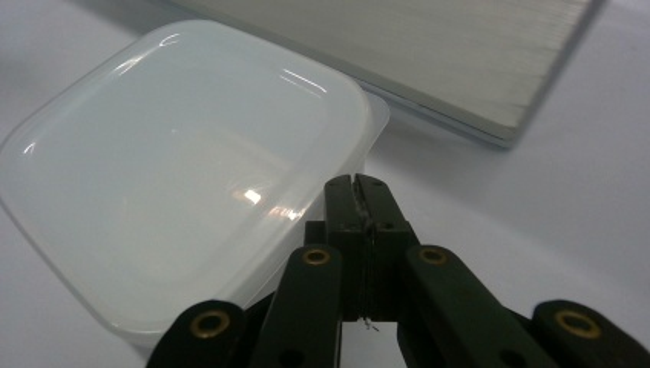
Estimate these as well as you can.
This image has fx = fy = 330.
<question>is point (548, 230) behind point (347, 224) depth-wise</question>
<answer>yes</answer>
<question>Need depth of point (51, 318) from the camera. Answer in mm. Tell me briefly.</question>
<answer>The distance between the lens and point (51, 318) is 162 millimetres.</answer>
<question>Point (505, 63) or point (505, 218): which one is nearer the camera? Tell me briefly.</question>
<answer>Between point (505, 63) and point (505, 218), the lens is nearest to point (505, 218).</answer>
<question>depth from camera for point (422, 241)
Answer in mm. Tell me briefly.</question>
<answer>Point (422, 241) sits 159 millimetres from the camera.</answer>
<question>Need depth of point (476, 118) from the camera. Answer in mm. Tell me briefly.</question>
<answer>From where the picture was taken, point (476, 118) is about 176 millimetres away.</answer>
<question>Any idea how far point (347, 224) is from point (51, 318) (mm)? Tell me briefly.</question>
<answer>In the real scene, point (347, 224) and point (51, 318) are separated by 170 millimetres, point to point.</answer>
